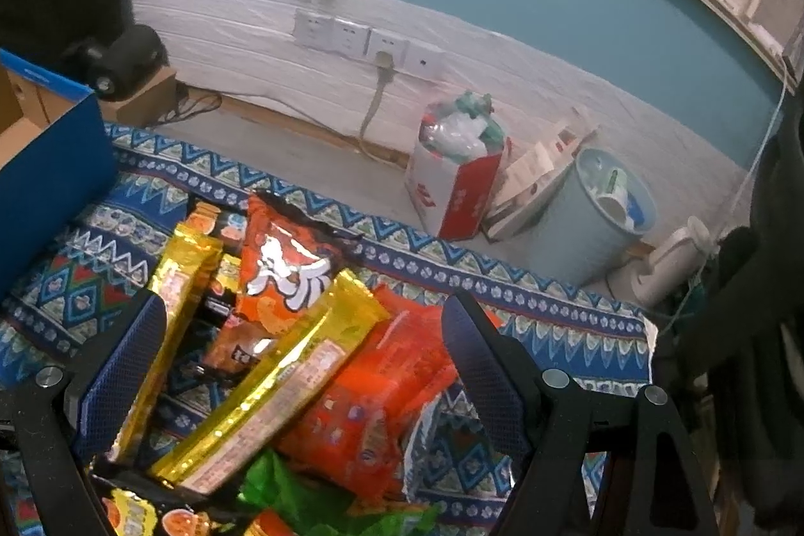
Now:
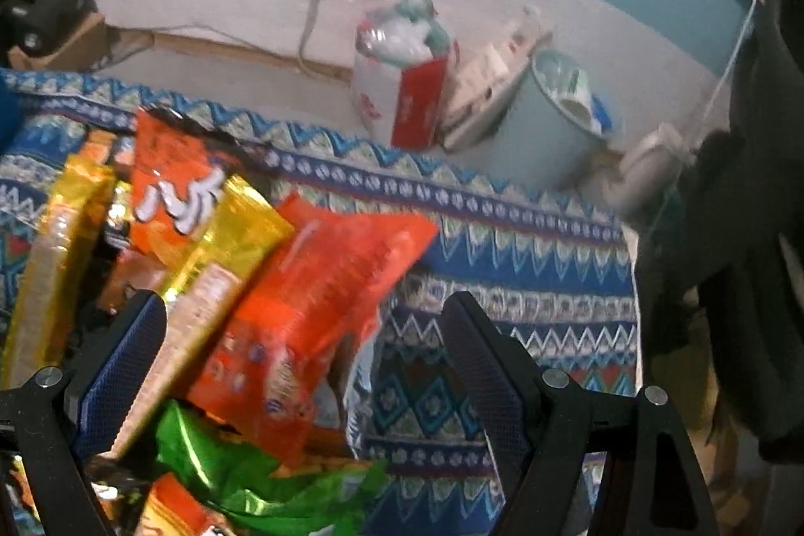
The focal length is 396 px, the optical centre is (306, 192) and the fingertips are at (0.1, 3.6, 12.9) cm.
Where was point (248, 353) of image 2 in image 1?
[347, 413]
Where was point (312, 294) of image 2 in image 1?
[405, 370]
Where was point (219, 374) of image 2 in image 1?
[316, 428]
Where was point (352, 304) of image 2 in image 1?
[432, 379]
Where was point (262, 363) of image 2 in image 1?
[360, 421]
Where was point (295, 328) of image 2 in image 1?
[390, 395]
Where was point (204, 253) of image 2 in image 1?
[320, 331]
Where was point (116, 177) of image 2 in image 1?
[223, 250]
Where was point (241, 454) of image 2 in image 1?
[318, 496]
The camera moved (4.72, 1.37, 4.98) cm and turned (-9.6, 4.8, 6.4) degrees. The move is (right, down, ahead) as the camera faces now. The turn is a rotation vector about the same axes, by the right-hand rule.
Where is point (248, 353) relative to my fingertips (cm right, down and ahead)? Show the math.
Match in image 1: (347, 413)
Lens distortion: too large to triangulate
Depth by eye ≈ 18.0 cm
Right of the camera ≈ -2.8 cm
Down from the camera ≈ 7.9 cm
Offset = (right, down, depth) − fingertips = (-2.8, 7.9, 18.0) − (0.1, 3.6, 12.9) = (-2.9, 4.3, 5.1) cm
Between the fingers? no
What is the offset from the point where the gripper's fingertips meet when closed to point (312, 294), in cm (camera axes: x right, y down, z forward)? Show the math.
Match in image 1: (405, 370)
Lens distortion: too large to triangulate
Depth by eye ≈ 18.5 cm
Right of the camera = (x − centre x) × depth ÷ focal length = (312 − 306) × 18.5 ÷ 396 = 0.3 cm
Down from the camera = (y − centre y) × depth ÷ focal length = (294 − 192) × 18.5 ÷ 396 = 4.8 cm
Offset = (right, down, depth) − fingertips = (0.3, 4.8, 18.5) − (0.1, 3.6, 12.9) = (0.2, 1.2, 5.6) cm
Between the fingers? no
